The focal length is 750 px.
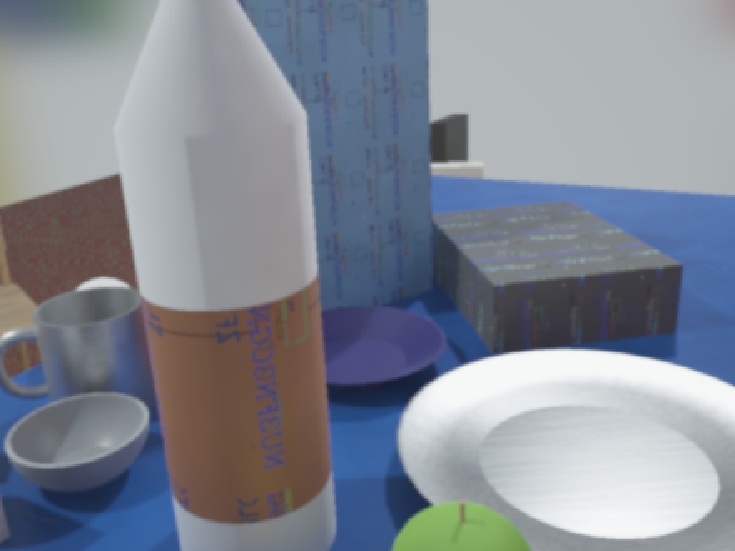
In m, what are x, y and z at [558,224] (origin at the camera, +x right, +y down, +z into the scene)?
(0.187, -0.050, 0.742)

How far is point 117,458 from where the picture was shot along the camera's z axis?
44.7cm

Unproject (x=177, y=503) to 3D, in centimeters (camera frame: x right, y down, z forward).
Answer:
(-9.9, 11.9, 38.5)

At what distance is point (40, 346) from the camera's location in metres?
0.523

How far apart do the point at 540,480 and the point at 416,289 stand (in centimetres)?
32.0

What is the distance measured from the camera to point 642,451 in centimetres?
47.6

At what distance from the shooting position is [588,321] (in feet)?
2.049

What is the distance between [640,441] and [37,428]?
39.6 centimetres

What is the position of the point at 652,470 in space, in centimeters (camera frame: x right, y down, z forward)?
(17.1, 11.7, 45.8)

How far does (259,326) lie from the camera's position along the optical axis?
1.100ft

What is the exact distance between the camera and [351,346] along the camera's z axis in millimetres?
636

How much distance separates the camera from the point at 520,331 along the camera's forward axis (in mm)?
617

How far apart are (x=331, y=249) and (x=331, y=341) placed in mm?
86

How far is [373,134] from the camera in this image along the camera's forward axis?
26.34 inches

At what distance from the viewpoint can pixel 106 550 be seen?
0.411 metres
